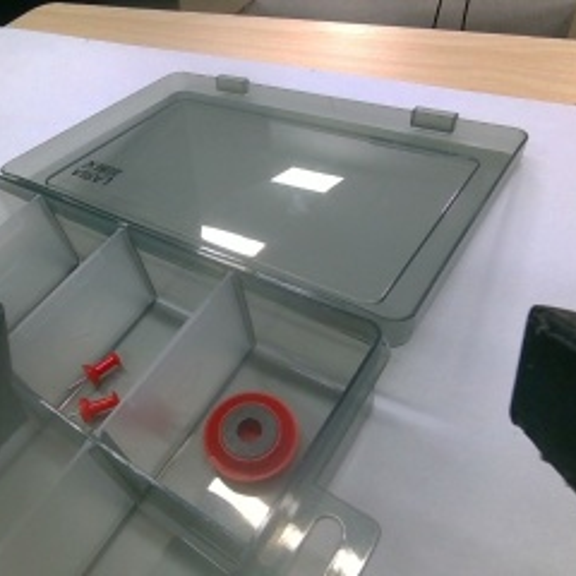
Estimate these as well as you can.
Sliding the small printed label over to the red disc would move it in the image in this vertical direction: down.
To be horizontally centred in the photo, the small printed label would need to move right.
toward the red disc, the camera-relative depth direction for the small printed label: closer
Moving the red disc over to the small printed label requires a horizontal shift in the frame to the left.
